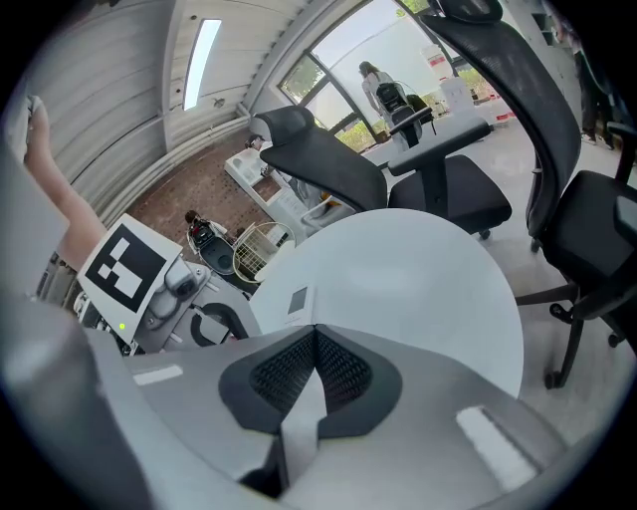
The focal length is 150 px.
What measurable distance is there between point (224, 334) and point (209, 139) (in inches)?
135.06

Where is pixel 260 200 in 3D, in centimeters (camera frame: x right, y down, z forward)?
(-110.6, -99.0, 277.0)

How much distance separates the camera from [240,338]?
0.135 meters

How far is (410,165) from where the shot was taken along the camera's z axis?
0.252 m

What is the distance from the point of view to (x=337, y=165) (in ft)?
1.869

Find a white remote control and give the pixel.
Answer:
[302, 299]

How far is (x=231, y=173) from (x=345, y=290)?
3242mm

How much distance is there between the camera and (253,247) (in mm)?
2366

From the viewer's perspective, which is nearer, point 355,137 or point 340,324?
point 340,324

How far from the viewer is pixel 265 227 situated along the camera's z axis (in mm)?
2985

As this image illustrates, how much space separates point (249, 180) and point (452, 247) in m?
3.116

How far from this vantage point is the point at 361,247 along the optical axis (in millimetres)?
241

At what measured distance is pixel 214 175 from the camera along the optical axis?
93.08 inches

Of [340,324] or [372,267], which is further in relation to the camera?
[372,267]

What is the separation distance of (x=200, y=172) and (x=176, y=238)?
129.1cm

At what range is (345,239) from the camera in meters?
0.290

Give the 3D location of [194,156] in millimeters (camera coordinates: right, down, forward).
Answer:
(-2328, -1799, 2103)

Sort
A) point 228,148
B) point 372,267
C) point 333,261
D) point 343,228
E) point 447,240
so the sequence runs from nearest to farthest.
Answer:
point 447,240 < point 372,267 < point 333,261 < point 343,228 < point 228,148
